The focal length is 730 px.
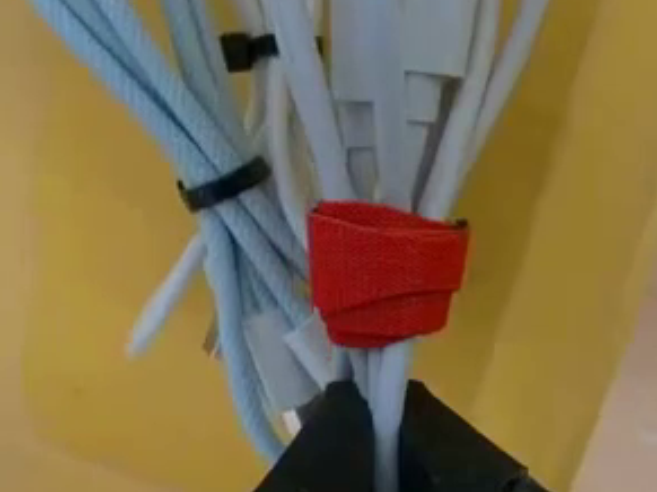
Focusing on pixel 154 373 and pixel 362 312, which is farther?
pixel 154 373

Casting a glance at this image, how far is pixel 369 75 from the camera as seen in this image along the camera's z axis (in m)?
0.09

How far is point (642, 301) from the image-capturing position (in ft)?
0.43

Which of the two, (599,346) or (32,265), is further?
(32,265)

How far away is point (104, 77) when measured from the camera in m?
0.10

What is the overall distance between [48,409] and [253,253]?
97mm

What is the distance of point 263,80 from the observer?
4.62 inches

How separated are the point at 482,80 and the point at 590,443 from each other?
0.08 m

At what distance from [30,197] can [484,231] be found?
0.10 metres

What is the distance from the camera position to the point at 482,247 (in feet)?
0.45

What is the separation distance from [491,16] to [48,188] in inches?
4.32

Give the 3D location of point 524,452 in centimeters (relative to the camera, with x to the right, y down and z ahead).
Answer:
(3.9, 4.1, 14.5)

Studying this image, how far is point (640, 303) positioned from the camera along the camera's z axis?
133 millimetres

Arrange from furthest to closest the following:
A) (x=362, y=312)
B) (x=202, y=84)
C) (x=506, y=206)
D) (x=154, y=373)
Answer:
(x=154, y=373), (x=506, y=206), (x=202, y=84), (x=362, y=312)

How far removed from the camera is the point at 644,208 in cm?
12.9

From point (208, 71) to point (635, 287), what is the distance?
84 mm

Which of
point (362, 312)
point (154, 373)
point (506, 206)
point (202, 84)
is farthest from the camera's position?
point (154, 373)

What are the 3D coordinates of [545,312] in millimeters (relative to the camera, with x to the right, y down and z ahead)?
(41, 13, 138)

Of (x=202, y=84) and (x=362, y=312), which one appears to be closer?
(x=362, y=312)

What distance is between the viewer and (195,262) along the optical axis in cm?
15.4

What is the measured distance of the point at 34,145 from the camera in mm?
160

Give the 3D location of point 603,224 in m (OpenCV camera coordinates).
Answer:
(0.049, -0.004, 0.131)
